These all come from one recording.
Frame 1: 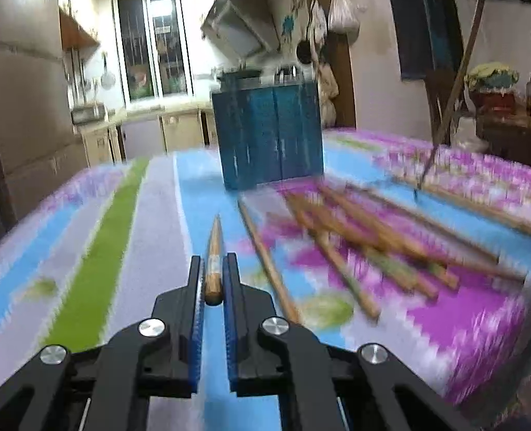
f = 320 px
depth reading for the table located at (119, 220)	38.6 cm
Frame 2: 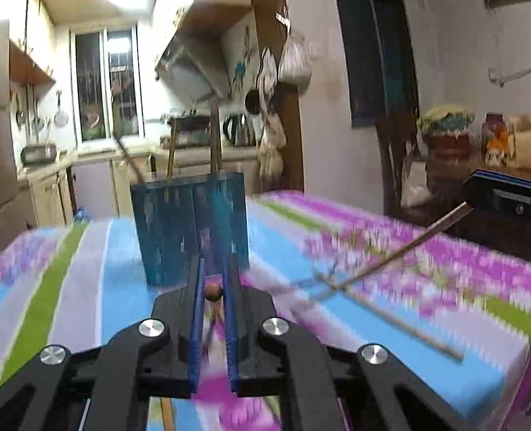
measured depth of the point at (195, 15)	165.0 cm
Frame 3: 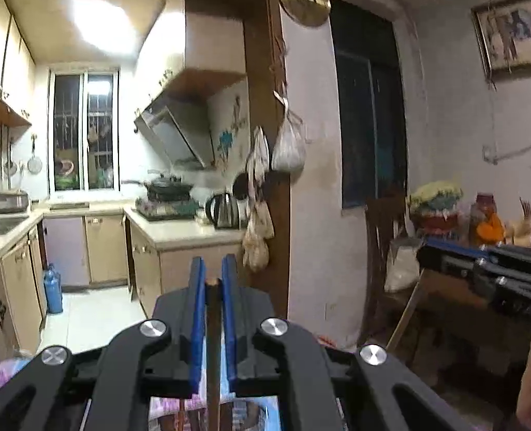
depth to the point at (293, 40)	142.6 cm
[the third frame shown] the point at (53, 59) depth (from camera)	238.9 cm
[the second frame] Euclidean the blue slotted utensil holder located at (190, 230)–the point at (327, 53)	152.5 cm
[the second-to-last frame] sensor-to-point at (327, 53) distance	154.4 cm
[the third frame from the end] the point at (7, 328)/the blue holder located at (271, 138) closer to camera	the point at (7, 328)
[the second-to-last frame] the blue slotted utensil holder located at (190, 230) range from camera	38.9 cm
